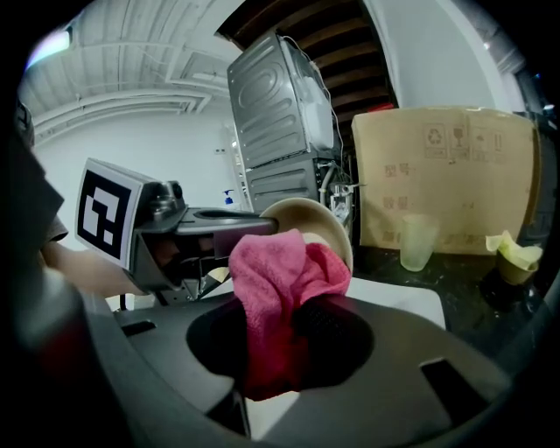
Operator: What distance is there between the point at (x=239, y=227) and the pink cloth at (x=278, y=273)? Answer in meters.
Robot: 0.056 meters
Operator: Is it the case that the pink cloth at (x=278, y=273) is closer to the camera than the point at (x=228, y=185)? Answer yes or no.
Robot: yes
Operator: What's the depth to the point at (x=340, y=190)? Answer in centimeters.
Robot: 25.1 centimeters
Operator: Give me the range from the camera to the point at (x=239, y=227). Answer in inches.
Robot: 4.6 inches
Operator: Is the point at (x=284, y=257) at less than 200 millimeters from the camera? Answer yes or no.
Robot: yes
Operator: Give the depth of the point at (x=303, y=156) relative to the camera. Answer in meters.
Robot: 0.579 meters
